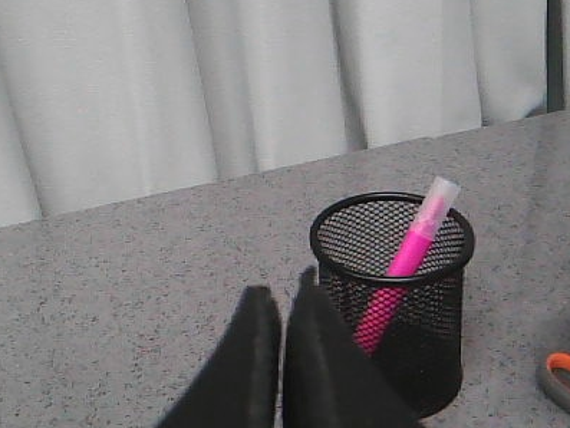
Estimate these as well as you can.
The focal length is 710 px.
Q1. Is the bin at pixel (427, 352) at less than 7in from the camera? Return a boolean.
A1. False

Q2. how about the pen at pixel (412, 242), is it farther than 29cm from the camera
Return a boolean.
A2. True

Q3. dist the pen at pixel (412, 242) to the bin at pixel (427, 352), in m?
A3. Approximately 0.060m.

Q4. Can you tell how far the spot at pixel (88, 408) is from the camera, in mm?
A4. Approximately 433mm.

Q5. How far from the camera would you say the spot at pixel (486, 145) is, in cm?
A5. Approximately 70.0cm.

